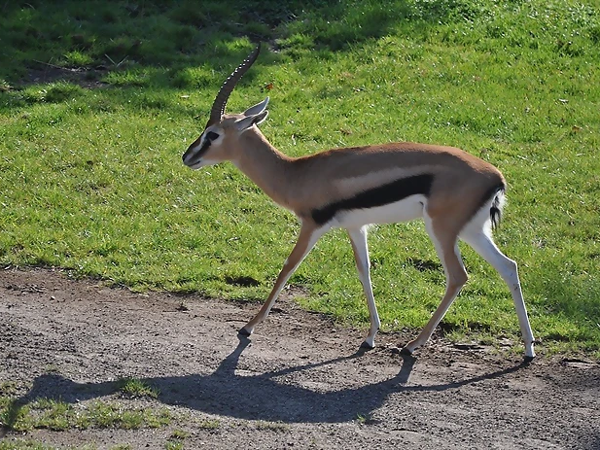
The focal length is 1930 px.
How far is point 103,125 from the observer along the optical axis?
21.9 metres

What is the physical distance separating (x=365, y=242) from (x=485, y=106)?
8813 mm

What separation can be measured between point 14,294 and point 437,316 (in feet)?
11.4

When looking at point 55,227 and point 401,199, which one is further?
point 55,227

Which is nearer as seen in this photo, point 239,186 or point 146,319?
point 146,319

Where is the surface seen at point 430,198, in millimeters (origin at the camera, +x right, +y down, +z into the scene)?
(931, -188, 13767)

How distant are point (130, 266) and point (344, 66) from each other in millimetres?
9543

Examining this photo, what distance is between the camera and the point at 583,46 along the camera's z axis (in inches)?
1053

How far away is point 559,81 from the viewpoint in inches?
991

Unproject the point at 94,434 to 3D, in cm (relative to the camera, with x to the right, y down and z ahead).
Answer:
(-120, 122, 1122)

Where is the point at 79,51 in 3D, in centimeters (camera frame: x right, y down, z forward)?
(-293, -230, 2557)

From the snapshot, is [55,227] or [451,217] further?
[55,227]

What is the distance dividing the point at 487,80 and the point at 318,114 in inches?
119

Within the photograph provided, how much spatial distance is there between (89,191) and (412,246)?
11.6 ft

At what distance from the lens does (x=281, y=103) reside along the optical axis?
23468 millimetres

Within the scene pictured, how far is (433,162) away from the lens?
45.6ft

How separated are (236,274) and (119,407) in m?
4.72

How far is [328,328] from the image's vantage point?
15.0 metres

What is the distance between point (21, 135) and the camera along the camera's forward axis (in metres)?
21.3

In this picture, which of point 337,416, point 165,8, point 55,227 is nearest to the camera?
point 337,416

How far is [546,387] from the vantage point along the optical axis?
13253 mm

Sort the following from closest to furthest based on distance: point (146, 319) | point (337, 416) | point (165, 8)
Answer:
point (337, 416)
point (146, 319)
point (165, 8)

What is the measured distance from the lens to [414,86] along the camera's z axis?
24.7 metres
